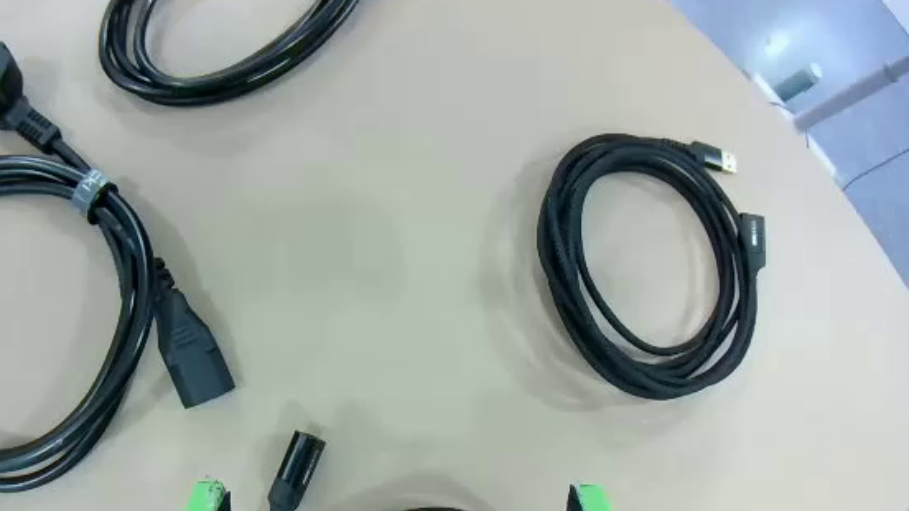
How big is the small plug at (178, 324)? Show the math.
Physical size: about 5.7 cm
Opposite edges: (156, 274), (211, 399)
Apparent size = sqrt((211 - 156)^2 + (399 - 274)^2) = 137 px
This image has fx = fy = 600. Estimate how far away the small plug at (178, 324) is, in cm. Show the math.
Depth = focal length * physical size / apparent size = 600 * 5.7 / 137 = 25.0 cm
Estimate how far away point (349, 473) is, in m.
0.253
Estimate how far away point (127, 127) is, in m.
0.255
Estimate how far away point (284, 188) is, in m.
0.264
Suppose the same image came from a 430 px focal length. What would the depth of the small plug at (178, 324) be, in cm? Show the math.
Depth = focal length * physical size / apparent size = 430 * 5.7 / 137 = 17.9 cm
